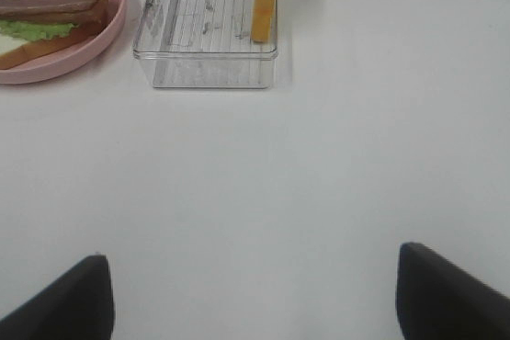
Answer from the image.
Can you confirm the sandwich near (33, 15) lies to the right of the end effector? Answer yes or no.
no
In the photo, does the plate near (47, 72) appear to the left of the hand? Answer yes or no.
yes
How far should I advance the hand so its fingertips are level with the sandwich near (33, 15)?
approximately 38.6 cm
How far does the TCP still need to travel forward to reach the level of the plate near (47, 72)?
approximately 34.6 cm
